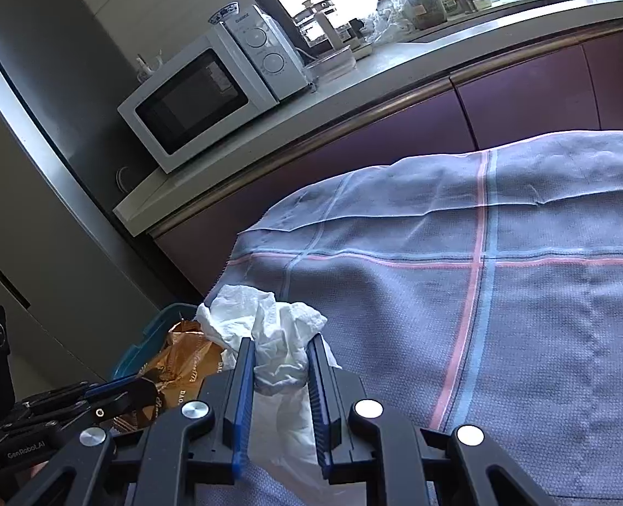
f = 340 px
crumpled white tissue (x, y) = <271, 335>
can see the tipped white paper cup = false
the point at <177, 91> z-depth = 70.6 centimetres
